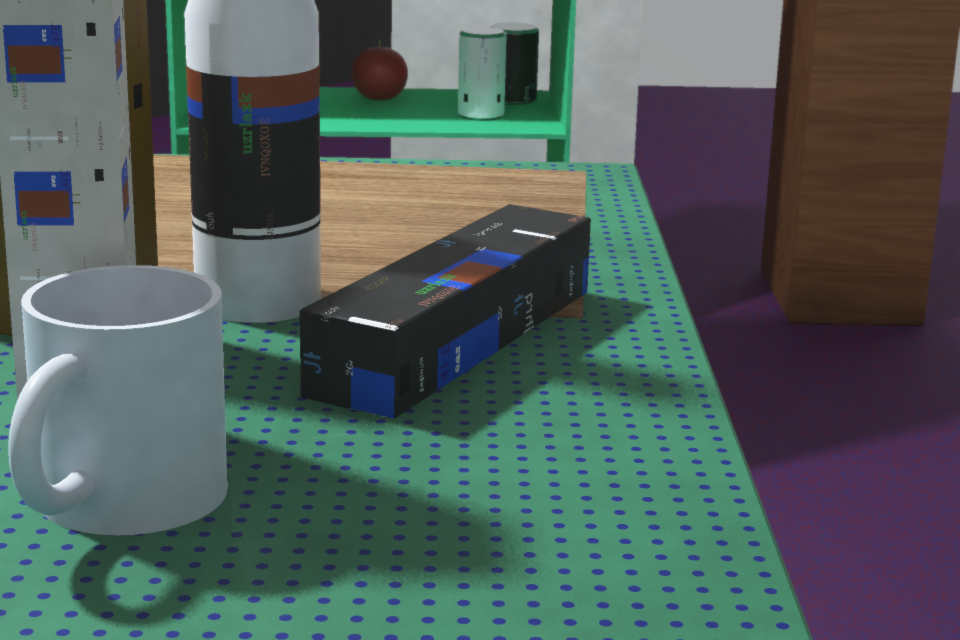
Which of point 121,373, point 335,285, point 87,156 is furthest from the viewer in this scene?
point 335,285

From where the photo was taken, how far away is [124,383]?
1.833 feet

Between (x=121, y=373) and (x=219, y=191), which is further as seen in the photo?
(x=219, y=191)

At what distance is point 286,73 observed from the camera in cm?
74.5

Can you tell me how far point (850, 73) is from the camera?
3.153 m

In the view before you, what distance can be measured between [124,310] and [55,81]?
8.6 cm

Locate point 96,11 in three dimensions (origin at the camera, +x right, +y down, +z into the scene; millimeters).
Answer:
(-135, -109, 594)

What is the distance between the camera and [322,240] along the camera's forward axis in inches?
35.51

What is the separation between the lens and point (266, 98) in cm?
74.4

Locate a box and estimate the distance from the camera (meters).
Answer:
(441, 309), 0.694 meters

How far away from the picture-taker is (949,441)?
2797 millimetres

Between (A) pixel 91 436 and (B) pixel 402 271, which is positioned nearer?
(A) pixel 91 436

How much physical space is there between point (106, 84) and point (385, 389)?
16.3cm

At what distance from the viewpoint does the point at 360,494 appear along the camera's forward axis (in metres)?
0.612

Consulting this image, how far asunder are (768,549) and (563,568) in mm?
73

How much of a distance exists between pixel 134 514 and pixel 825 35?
2.729 meters

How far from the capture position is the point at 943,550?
2.427 m

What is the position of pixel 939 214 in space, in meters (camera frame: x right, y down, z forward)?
(1.117, -0.257, 4.091)
